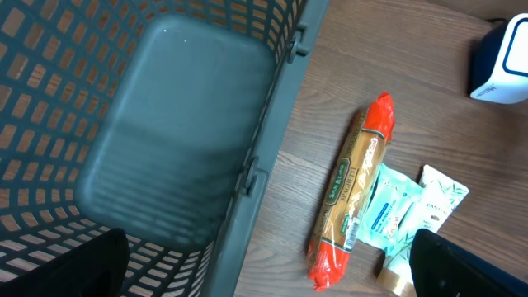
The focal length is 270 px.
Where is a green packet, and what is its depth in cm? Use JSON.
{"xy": [397, 192], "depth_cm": 42.3}
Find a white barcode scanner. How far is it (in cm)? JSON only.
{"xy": [499, 75], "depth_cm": 43.0}
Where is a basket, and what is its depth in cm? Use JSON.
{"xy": [151, 83], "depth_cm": 44.2}
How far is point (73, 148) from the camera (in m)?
0.368
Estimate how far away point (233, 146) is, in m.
0.432
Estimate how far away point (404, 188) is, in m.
0.424
